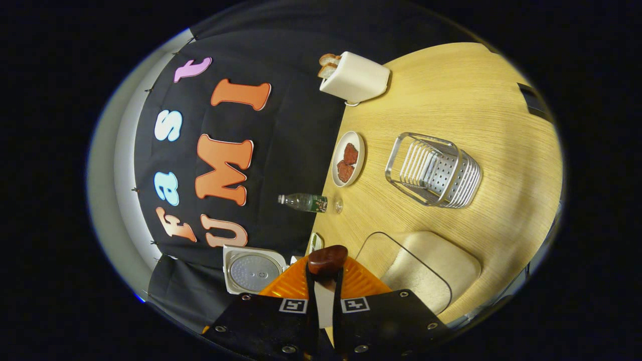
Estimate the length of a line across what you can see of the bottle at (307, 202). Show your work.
Physical span: about 16.0 cm
Endpoints: (278, 199), (327, 205)
Span in the image = sqrt((327 - 278)^2 + (205 - 199)^2) = 49 px
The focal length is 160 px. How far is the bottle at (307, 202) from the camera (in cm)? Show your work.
Depth = focal length * physical span / span in the image = 160 * 16.0 / 49 = 52.2 cm
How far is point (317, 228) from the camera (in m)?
0.778
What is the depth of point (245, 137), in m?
0.664
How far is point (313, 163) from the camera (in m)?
0.783
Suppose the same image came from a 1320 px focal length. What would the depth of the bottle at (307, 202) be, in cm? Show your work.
Depth = focal length * physical span / span in the image = 1320 * 16.0 / 49 = 431.0 cm
